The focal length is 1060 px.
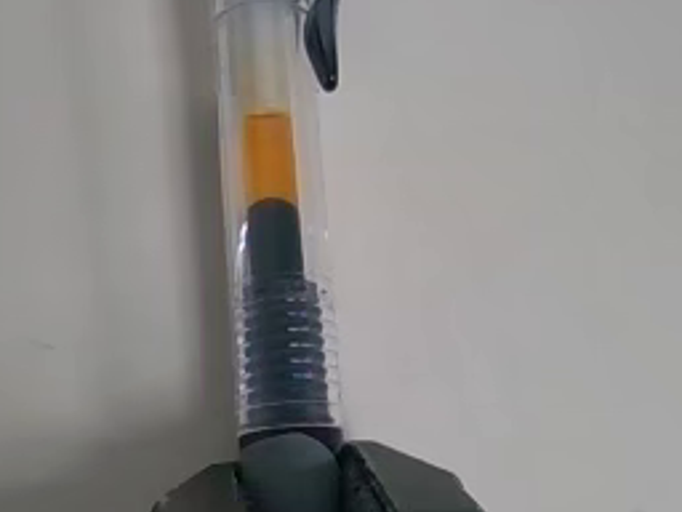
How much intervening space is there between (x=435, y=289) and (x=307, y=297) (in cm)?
1.7

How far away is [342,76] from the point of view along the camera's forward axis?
122 mm

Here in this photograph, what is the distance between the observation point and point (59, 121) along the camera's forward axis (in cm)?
11.6

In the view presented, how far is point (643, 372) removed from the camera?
115 millimetres

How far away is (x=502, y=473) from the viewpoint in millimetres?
107

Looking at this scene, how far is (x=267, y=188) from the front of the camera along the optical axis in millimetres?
107

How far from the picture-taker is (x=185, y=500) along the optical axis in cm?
8.4

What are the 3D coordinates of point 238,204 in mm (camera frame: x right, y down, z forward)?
(-10, -5, 107)

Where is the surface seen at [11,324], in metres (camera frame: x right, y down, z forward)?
(-0.034, 0.007, 0.106)

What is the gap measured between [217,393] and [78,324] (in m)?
0.016

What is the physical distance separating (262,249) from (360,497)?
0.100 feet

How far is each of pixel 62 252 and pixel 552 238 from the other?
0.173ft

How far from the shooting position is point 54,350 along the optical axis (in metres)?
0.106

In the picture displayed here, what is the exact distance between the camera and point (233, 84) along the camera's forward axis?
0.113 m

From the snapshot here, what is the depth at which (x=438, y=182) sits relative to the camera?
0.388ft

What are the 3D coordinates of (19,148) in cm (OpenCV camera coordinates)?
(-3.5, -1.2, 11.5)

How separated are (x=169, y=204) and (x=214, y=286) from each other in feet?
0.035

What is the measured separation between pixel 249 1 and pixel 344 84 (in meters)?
0.014
